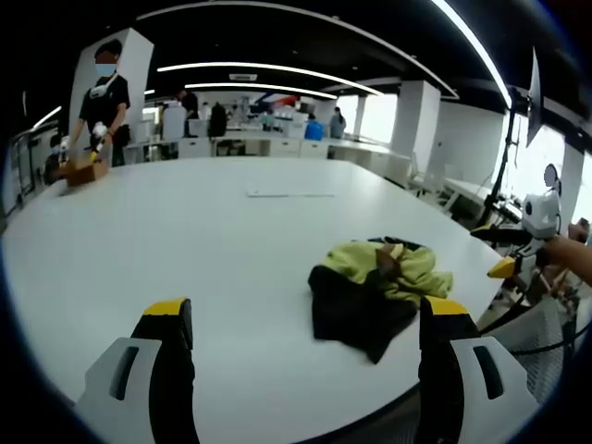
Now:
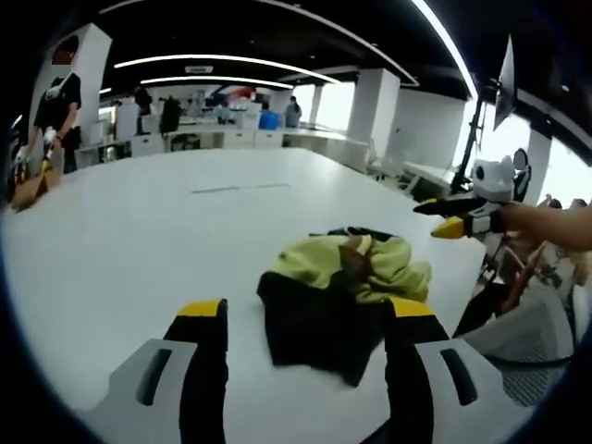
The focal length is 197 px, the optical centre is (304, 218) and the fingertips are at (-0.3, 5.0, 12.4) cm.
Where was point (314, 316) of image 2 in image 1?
[351, 304]
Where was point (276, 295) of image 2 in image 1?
[323, 285]
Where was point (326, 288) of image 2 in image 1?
[362, 283]
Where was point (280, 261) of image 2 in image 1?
[328, 258]
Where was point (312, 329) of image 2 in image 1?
[348, 313]
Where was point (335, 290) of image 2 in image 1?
[368, 286]
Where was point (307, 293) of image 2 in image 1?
[347, 285]
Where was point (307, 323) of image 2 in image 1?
[345, 308]
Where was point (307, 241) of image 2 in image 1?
[350, 245]
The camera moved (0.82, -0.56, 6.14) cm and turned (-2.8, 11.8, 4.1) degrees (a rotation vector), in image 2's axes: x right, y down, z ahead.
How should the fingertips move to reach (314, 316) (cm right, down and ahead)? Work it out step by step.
In image 1: (351, 304)
Lens distortion: small
Corrected for the turn = (351, 304) rotated by (2.8, -11.8, -4.1) degrees = (314, 288)
Disparity in y = 288 - 316 = -28 px
Pixels from centre = 288 - 218 = 70 px
Depth = (focal length · move down - pixels from centre · move ahead) / disparity = (197 · (-0.56) - 70 · 6.14) / (-28) = (-110.32 - 429.8) / (-28) = -540.12 / (-28) = 19.3 cm
Right of the camera ≈ 1.1 cm
Down from the camera ≈ 10.6 cm
Offset = (right, down, depth) - fingertips = (1.1, 10.6, 19.3) - (-0.3, 5.0, 12.4) = (1.4, 5.6, 6.9) cm
Would the fingertips close on that exact spot? no
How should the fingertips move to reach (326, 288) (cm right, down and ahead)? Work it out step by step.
In image 1: (362, 283)
Lens distortion: too large to triangulate
Depth ≈ 23.3 cm
Right of the camera ≈ 2.7 cm
Down from the camera ≈ 8.7 cm
Offset = (right, down, depth) - fingertips = (2.7, 8.7, 23.3) - (-0.3, 5.0, 12.4) = (3.0, 3.7, 10.9) cm
Would the fingertips close on that exact spot? no
